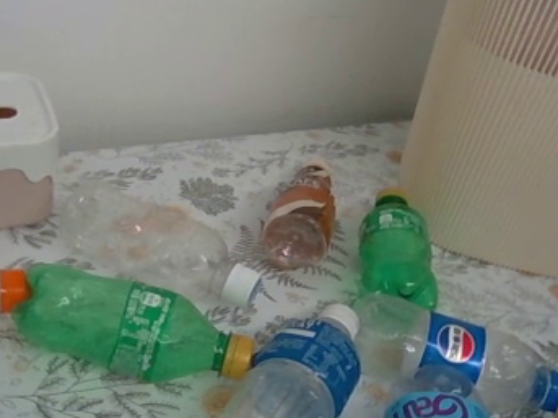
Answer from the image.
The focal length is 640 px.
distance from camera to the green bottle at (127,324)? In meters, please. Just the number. 0.408
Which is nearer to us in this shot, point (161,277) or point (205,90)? point (161,277)
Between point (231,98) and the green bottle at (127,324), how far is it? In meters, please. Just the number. 0.421
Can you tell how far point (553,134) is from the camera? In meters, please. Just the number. 0.550
